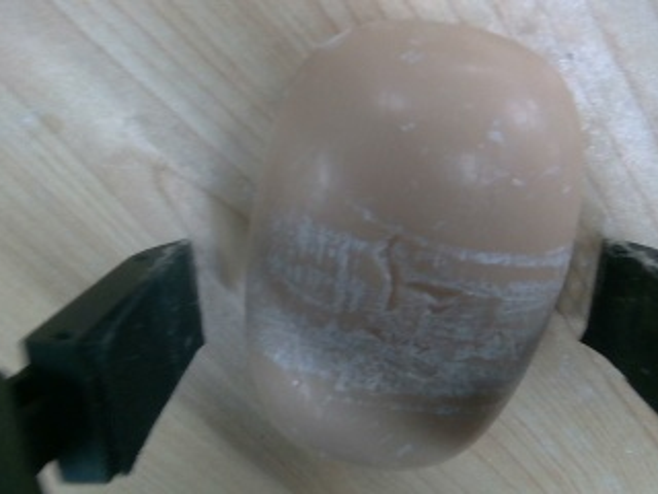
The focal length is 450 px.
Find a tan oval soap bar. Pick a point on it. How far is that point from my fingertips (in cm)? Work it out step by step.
Where the fingertips would meet: at (404, 272), depth ≈ 11.2 cm
Tan oval soap bar: at (412, 235), depth ≈ 6.6 cm
Forward = object depth − fingertip depth = 6.6 − 11.2 = -4.6 cm
Right of the fingertips ≈ -0.2 cm
Down from the fingertips ≈ -0.8 cm
Distance = √(forward² + right² + down²) = √((-4.6)² + (-0.2)² + (-0.8)²) = 4.7 cm
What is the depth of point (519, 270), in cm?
6.9
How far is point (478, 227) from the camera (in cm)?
6.6
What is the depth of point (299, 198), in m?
0.07
